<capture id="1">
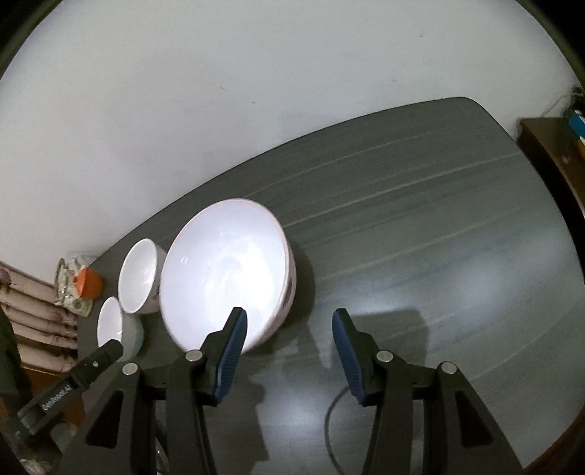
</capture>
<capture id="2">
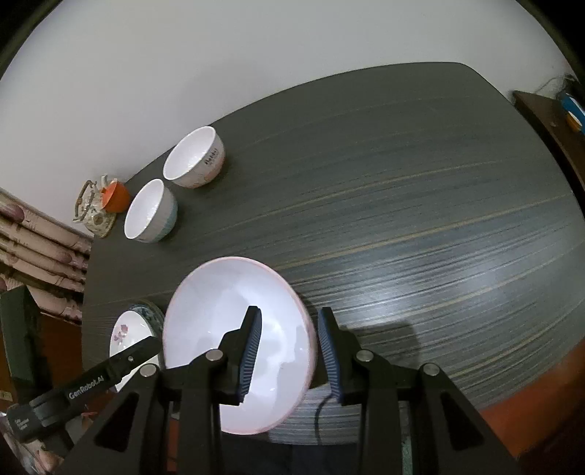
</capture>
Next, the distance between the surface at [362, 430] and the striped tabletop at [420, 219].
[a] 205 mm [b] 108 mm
a
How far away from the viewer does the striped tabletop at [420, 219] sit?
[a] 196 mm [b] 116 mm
a
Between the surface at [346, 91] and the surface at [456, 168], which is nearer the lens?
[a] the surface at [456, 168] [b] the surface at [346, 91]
a
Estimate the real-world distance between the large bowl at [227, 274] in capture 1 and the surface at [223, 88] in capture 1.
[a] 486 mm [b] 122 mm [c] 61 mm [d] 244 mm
d
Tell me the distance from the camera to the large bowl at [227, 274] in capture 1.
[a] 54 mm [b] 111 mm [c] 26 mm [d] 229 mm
d
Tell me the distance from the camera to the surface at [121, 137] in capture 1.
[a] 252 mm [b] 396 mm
a
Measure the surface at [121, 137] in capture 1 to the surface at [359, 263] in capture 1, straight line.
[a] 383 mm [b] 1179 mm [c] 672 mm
a
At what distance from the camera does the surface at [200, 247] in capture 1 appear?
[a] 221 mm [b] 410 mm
a
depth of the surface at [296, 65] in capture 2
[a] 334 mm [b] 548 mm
a
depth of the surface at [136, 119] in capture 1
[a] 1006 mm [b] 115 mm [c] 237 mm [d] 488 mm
c
